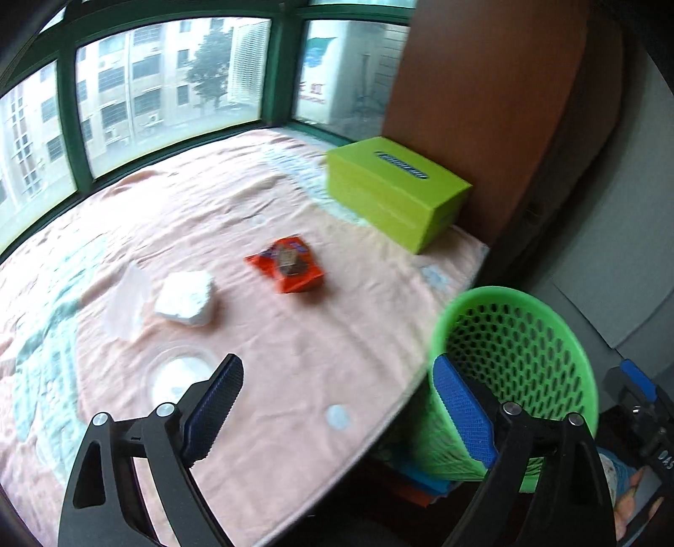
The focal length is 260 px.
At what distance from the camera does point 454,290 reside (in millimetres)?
341

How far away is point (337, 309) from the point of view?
0.960 feet

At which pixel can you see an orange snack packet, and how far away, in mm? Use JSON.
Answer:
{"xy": [289, 263], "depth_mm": 288}

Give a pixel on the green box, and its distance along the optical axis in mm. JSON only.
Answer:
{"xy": [396, 192], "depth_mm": 336}

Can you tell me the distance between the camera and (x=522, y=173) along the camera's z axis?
31.4cm

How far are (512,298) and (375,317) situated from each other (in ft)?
0.680

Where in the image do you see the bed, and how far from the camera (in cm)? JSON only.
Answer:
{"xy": [261, 337], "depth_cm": 25.7}

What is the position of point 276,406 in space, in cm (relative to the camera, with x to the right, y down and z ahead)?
(-5.4, 10.8, 21.3)

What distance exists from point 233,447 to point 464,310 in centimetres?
29.6

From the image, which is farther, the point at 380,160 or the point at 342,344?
the point at 380,160

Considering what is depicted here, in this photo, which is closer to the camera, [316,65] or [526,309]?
[526,309]

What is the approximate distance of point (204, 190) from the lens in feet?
1.379

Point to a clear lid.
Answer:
(179, 373)

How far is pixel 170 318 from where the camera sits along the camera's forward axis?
9.19 inches

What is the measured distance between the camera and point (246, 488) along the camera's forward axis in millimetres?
158

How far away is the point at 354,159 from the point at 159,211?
13.76 inches

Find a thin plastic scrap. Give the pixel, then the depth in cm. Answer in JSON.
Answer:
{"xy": [127, 303], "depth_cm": 24.8}

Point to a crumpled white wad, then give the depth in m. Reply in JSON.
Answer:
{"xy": [185, 297], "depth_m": 0.243}

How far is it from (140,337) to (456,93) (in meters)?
0.573

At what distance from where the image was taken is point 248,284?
29.9cm

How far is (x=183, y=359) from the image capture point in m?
0.223

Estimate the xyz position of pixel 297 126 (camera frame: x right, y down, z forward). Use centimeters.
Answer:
(-12.6, -51.6, 71.8)

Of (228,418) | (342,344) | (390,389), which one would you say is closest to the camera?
(228,418)
